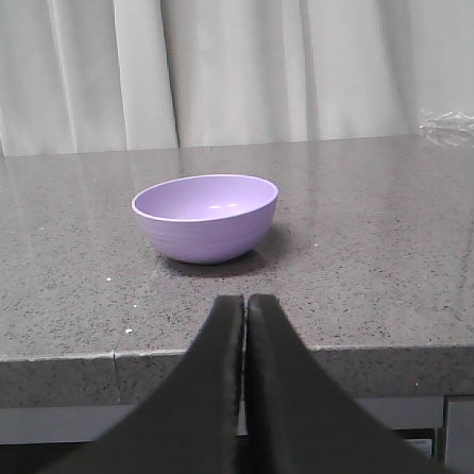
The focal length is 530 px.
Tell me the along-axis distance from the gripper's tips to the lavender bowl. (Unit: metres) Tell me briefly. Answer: About 0.393 m along the axis.
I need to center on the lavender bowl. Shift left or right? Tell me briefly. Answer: Left, as far as I can tell.
